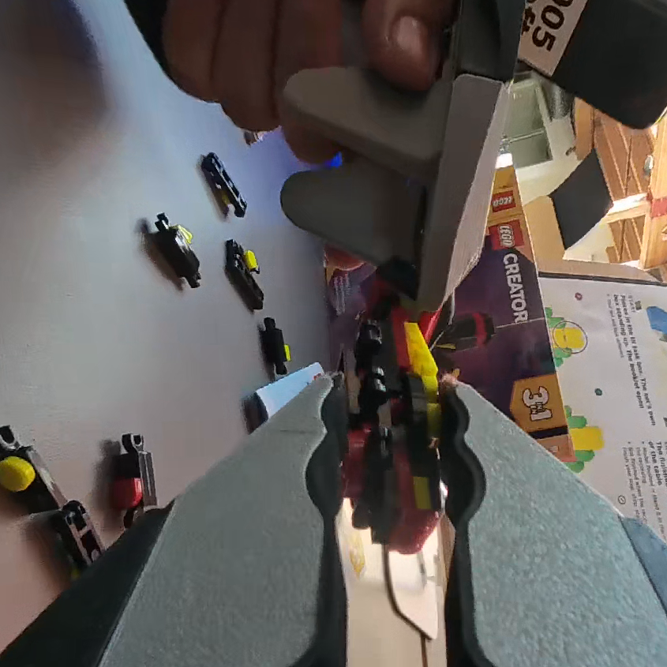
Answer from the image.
Input: Could you check if pixel [312, 283] is closer to the camera than 200 mm?
Output: No
Input: Between pixel [55, 254] and pixel [497, 241], which is further from where the shot was taken?
Output: pixel [497, 241]
Input: Depth estimate for pixel [128, 394], please. Give it in mm. No need to be exact. Leave out the unit.
Output: 205
Input: Work out whether pixel [87, 53] or pixel [6, 72] is the more distant one.
Output: pixel [87, 53]
Input: How far into the scene is pixel [301, 200], counting from the camera in mm? No need to be exact. Leave out the unit.
Output: 224
Input: Estimate the distance that separates pixel [6, 72] and pixel [497, 241]. Give it in mm. No need to be exact. Leave out the unit.
Output: 295
